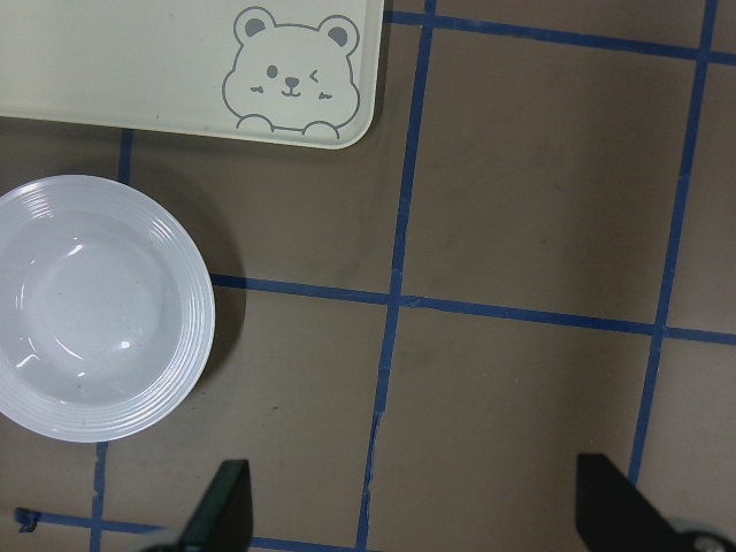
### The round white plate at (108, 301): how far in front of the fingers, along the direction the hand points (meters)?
The round white plate at (108, 301): 0.307 meters.

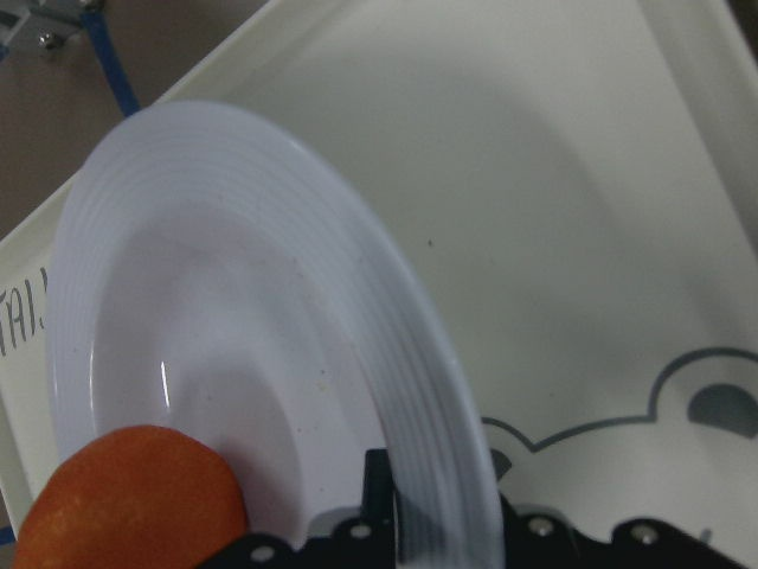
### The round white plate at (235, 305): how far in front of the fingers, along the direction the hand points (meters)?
The round white plate at (235, 305): 0.048 meters.

